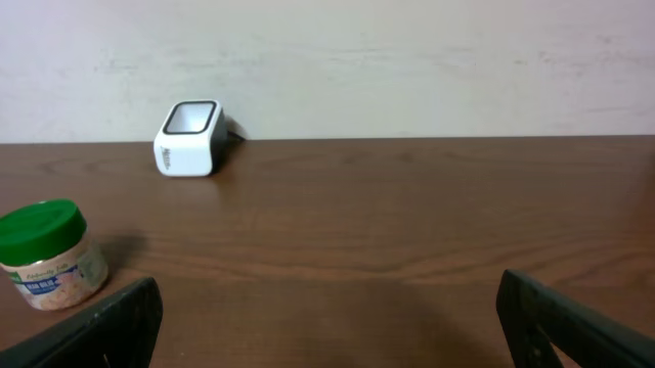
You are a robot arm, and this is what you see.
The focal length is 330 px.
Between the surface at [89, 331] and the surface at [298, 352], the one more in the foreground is the surface at [89, 331].
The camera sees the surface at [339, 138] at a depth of 611mm.
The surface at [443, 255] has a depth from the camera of 340mm.
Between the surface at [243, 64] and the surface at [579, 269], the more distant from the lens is the surface at [243, 64].
